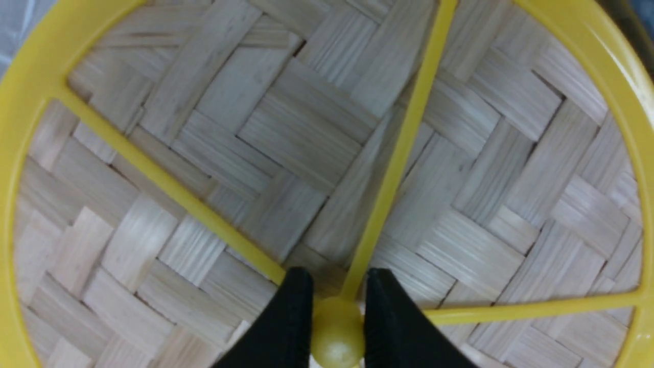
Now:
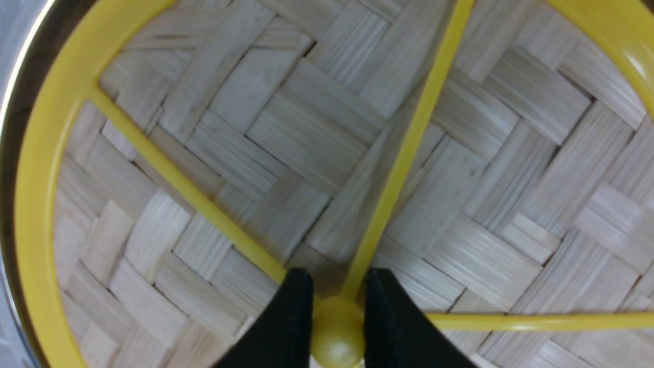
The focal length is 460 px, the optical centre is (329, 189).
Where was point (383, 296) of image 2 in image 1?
on the gripper
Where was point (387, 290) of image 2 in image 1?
on the gripper
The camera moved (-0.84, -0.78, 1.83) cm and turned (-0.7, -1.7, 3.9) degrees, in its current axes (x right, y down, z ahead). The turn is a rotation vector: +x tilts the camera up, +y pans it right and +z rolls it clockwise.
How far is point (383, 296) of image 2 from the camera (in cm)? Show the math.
Same point in image 1: it moves with the camera, so can't triangulate
Depth ≈ 9.9 cm
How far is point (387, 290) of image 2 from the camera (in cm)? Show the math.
Same point in image 1: it moves with the camera, so can't triangulate
Depth ≈ 10.2 cm
